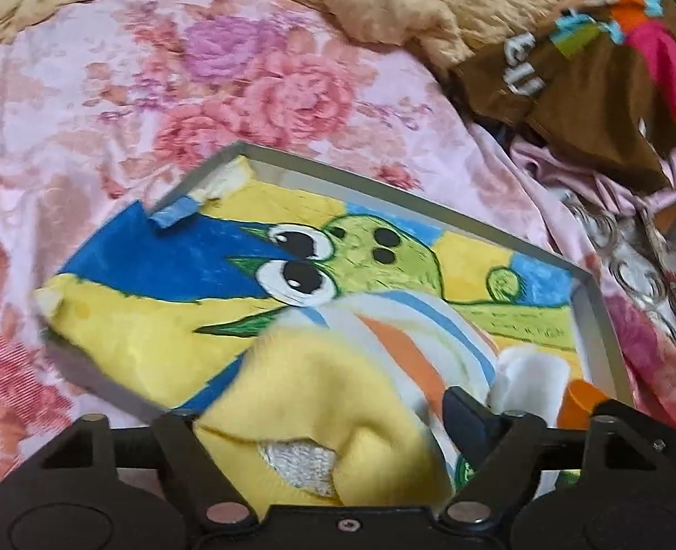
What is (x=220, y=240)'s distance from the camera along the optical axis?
0.986 feet

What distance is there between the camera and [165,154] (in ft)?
1.219

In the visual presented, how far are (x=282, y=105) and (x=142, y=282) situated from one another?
29.5 cm

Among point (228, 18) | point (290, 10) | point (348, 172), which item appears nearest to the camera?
point (348, 172)

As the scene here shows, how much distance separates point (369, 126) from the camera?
469 mm

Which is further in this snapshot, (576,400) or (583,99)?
(583,99)

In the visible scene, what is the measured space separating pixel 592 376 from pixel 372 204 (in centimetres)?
24.2

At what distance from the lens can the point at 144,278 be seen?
238mm

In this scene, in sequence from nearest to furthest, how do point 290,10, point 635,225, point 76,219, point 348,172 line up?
point 76,219, point 348,172, point 635,225, point 290,10

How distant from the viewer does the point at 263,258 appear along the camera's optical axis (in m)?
0.299

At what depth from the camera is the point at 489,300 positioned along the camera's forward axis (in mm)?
323

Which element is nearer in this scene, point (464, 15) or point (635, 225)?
point (635, 225)

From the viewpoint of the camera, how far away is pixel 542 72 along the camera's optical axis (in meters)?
0.485

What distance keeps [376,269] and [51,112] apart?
36.1 centimetres

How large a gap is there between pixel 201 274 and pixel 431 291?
171mm

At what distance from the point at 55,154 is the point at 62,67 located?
0.644 feet

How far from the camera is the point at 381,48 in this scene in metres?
0.527

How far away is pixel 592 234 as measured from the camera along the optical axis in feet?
1.344

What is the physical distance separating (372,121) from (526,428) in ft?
1.468

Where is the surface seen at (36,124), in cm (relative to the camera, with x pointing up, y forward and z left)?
(15.0, 30.0, 29.2)

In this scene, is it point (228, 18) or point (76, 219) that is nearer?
point (76, 219)

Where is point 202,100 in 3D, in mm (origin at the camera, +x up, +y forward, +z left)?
(196, 416, 152)

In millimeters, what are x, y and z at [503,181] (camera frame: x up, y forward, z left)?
(112, 450, -194)
